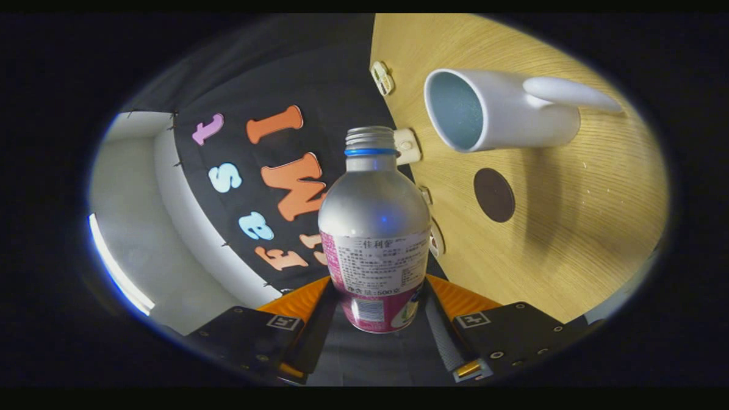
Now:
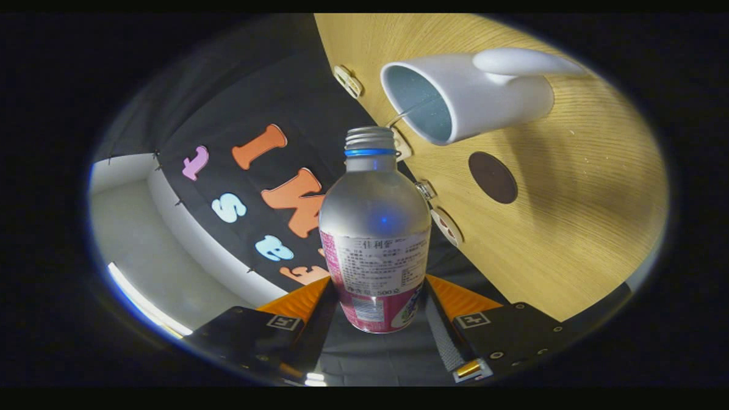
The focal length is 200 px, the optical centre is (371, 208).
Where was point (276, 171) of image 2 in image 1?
[282, 151]
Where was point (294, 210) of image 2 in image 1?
[288, 191]
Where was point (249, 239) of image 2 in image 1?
[235, 212]
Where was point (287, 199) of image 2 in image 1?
[284, 180]
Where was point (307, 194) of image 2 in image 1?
[305, 179]
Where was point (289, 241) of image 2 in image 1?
[273, 222]
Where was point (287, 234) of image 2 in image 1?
[273, 214]
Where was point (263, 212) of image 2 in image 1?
[257, 188]
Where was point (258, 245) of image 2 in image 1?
[242, 220]
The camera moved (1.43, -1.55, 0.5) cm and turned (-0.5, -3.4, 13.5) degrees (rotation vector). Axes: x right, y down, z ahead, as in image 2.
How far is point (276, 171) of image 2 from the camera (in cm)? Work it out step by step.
In image 1: (282, 151)
Lens distortion: too large to triangulate
Depth by eye ≈ 68.7 cm
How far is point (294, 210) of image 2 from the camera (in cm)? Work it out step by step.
In image 1: (288, 191)
Lens distortion: small
With the camera's turn undone = (288, 191) rotated by (0.5, 3.4, -13.5) degrees = (300, 208)
Disparity in x = 300 - 294 = 6 px, too small to triangulate
Depth by eye ≈ 78.2 cm
